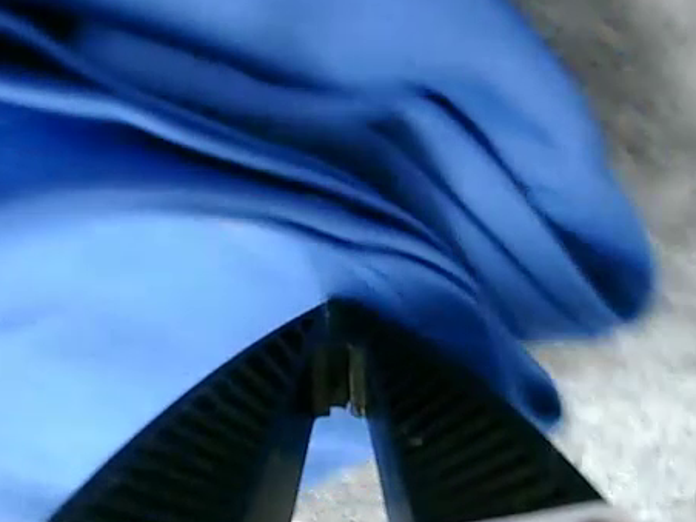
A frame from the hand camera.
Operator: Tell me how far into the scene the surface at (x=502, y=90) sits, measured from the camera.
Robot: Around 10.3cm.
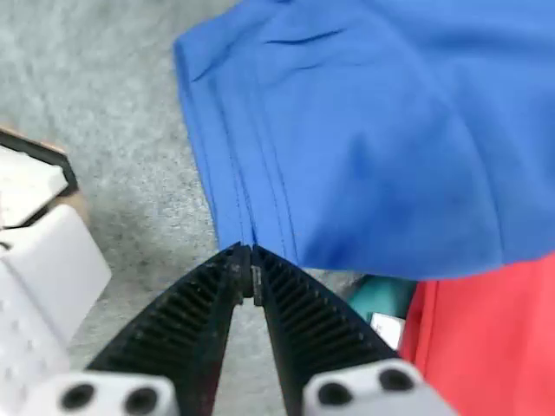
Operator: Tell me how far into the scene the surface at (x=239, y=36) sits, measured from the camera.
Robot: Around 15.9cm.
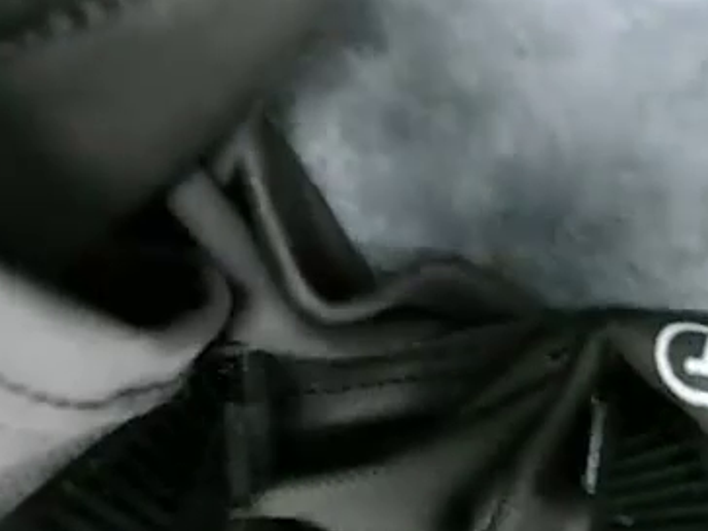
Operator: Tell me how far into the scene the surface at (x=197, y=395) sits, measured from the camera.
Robot: Around 11.8cm.
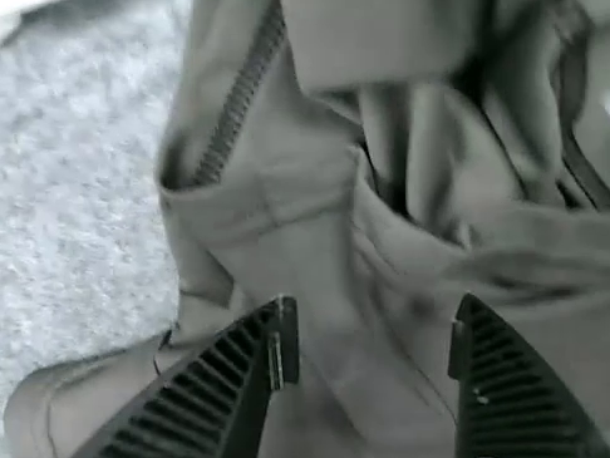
Operator: Tell me how far into the scene the surface at (x=196, y=37) sits, measured from the camera.
Robot: Around 15.5cm.
